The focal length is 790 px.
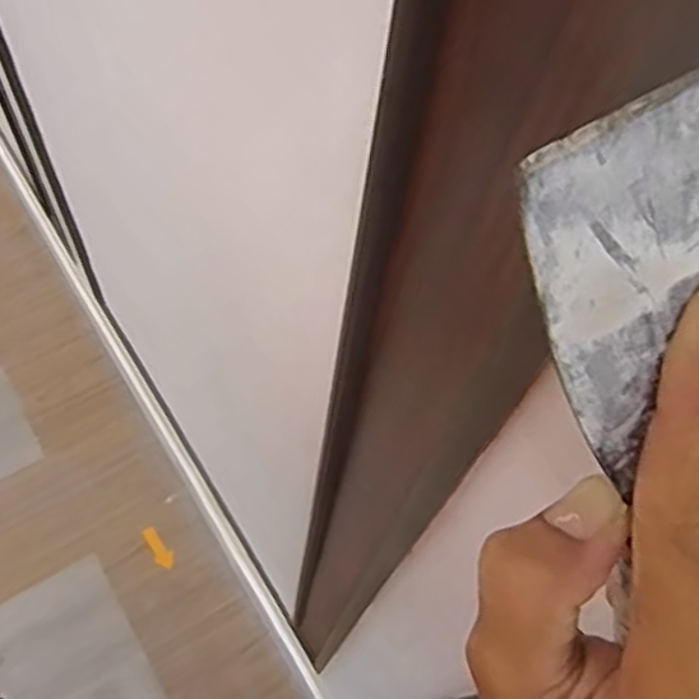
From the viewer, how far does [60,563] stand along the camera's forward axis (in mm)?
2081

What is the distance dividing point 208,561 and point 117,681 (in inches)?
14.62

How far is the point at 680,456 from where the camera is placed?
15.5 cm

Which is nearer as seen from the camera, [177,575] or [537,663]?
[537,663]

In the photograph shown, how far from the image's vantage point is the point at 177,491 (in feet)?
7.00

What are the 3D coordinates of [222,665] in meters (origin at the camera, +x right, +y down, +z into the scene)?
(-0.328, 0.816, 1.989)

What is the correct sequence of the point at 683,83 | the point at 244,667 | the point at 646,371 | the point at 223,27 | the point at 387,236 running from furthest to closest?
the point at 244,667 > the point at 223,27 > the point at 387,236 > the point at 646,371 > the point at 683,83

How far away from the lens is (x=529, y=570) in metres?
0.17

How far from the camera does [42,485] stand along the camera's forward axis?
2187 mm

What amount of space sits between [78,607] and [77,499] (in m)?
0.32

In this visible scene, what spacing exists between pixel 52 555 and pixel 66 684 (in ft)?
1.16

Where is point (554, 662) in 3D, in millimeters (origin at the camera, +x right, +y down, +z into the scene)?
(46, 70, 178)

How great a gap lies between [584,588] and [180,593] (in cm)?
204.5

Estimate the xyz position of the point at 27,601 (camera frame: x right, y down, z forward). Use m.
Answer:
(-0.838, 0.655, 1.972)

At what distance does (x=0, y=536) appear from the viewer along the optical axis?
212.4 centimetres

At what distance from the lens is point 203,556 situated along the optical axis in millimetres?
2079

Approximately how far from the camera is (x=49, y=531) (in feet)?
6.98

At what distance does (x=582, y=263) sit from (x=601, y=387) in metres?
0.03

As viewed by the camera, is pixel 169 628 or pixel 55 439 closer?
pixel 169 628

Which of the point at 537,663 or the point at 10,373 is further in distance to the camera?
the point at 10,373

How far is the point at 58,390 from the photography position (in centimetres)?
231.0

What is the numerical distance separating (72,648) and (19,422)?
2.259 feet

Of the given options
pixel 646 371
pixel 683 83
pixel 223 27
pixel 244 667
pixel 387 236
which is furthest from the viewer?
pixel 244 667
